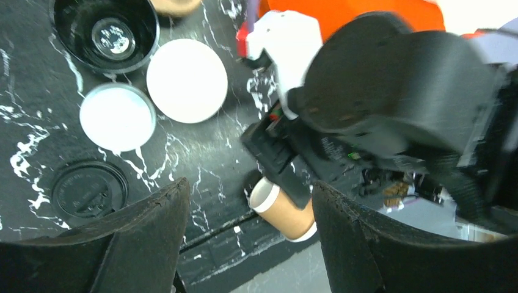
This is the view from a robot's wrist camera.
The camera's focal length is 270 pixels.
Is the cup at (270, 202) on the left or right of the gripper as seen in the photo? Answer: right
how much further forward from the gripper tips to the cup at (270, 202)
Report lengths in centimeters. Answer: 11.3cm
